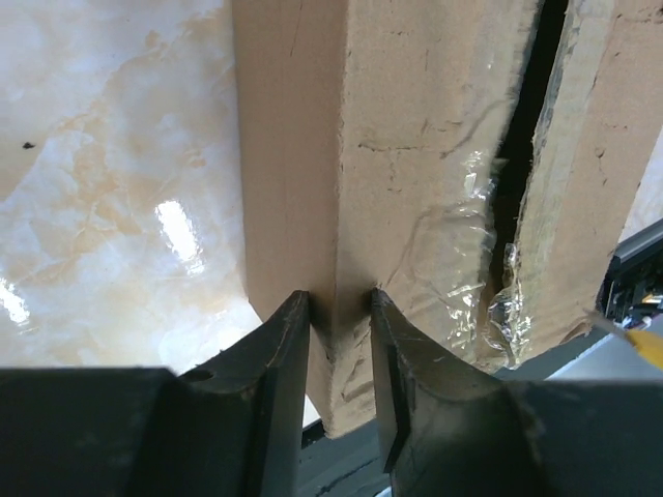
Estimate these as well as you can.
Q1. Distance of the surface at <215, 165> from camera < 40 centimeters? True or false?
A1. True

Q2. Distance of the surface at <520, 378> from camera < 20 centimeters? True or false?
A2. False

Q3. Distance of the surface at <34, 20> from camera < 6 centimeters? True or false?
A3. False

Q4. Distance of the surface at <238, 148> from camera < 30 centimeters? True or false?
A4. True

